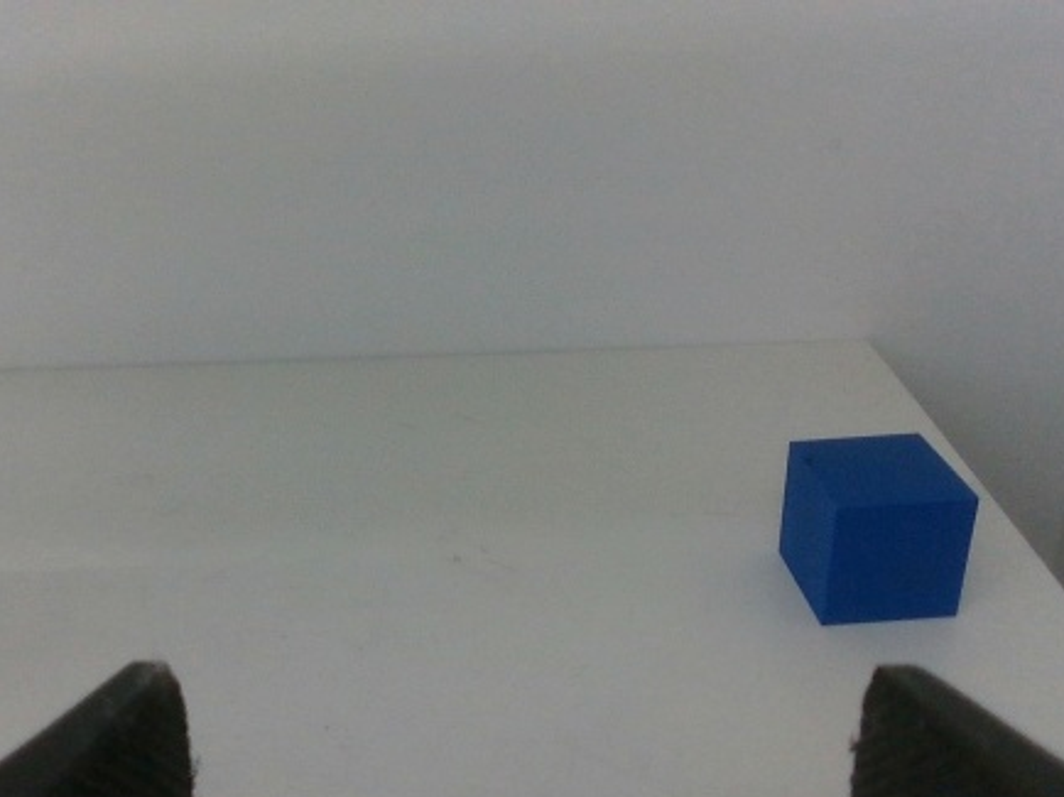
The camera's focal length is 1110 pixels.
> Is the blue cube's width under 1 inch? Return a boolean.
False
